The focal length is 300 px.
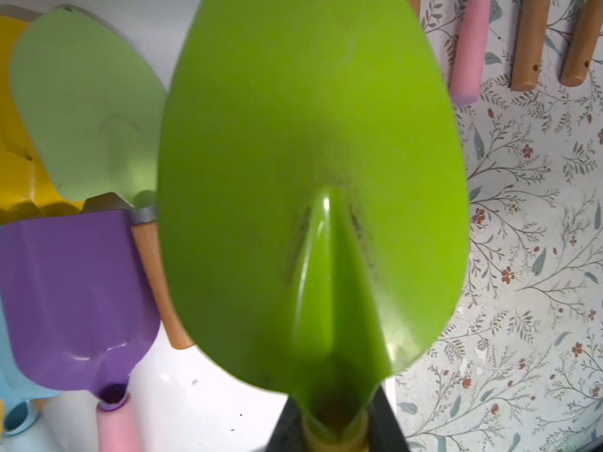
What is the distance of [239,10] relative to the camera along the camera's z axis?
0.060 metres

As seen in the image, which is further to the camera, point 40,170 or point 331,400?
point 40,170

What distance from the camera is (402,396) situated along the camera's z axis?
27.8cm

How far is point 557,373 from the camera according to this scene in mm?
336

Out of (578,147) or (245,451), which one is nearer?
(245,451)

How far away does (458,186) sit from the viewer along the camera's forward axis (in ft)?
0.193

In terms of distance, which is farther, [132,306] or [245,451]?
[245,451]

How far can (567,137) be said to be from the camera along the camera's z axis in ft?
1.008

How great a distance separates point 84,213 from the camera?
177 mm

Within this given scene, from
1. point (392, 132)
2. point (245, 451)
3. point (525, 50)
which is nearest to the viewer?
point (392, 132)

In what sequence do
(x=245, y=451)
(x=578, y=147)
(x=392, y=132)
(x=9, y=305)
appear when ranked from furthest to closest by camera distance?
(x=578, y=147)
(x=245, y=451)
(x=9, y=305)
(x=392, y=132)

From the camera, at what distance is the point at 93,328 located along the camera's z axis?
170mm

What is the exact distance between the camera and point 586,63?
28.0 cm

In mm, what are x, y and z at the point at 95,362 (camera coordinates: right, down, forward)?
(-107, 67, 171)

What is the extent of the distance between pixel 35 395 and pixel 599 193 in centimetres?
53.6

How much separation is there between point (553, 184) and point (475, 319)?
170 mm

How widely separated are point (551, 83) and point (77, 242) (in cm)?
43.3

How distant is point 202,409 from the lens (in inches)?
8.88

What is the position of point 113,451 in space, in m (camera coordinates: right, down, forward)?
(-0.105, 0.120, 0.183)

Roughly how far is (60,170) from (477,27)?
0.309m

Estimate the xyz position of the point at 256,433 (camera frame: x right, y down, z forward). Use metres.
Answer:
(-0.033, 0.151, 0.238)

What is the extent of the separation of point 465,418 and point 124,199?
36.4 centimetres

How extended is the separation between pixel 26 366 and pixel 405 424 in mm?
287
